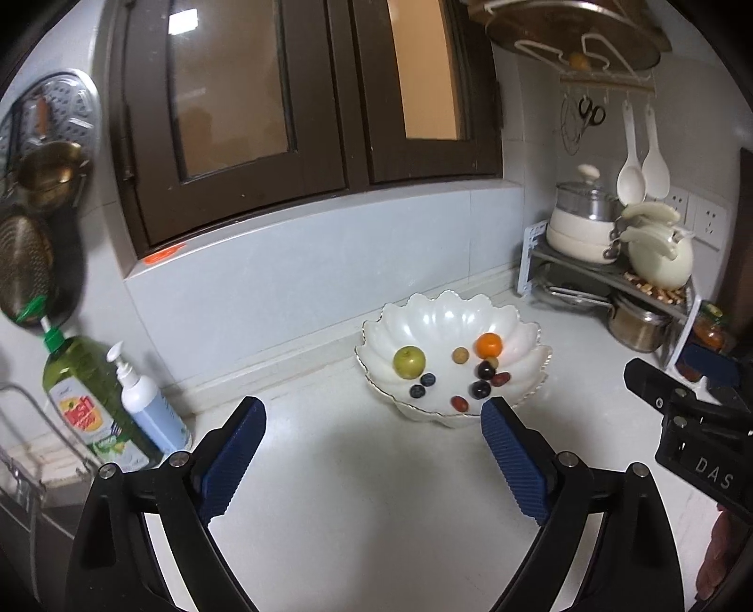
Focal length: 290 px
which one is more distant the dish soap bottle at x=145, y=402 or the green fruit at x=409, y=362 The green fruit.
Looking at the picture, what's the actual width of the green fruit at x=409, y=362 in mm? 47 mm.
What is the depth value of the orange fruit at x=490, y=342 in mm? 430 mm.
